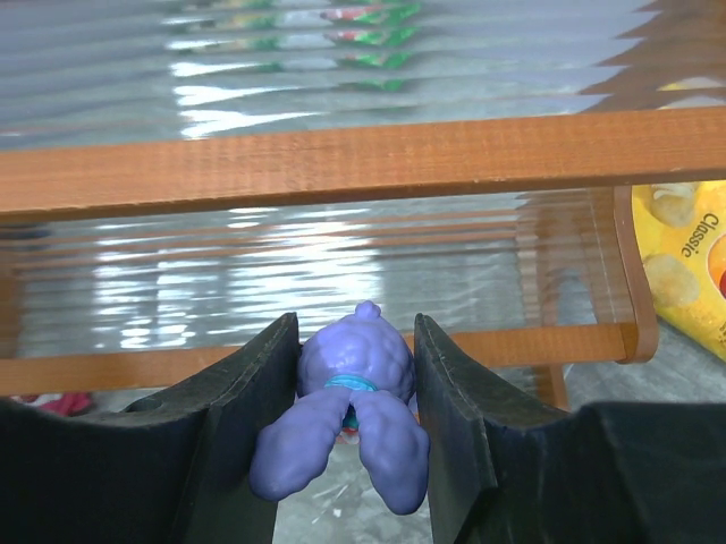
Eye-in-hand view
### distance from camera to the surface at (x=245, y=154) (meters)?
I'd estimate 0.126 meters.

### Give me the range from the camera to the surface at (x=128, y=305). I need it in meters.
About 0.414 meters.

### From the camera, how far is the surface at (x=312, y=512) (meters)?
Approximately 0.362 meters.

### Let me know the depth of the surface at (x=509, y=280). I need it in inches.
16.1 inches, roughly.

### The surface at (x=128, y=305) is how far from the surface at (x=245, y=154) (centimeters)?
I get 35.3 centimeters.

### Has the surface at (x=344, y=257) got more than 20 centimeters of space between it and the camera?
Yes.

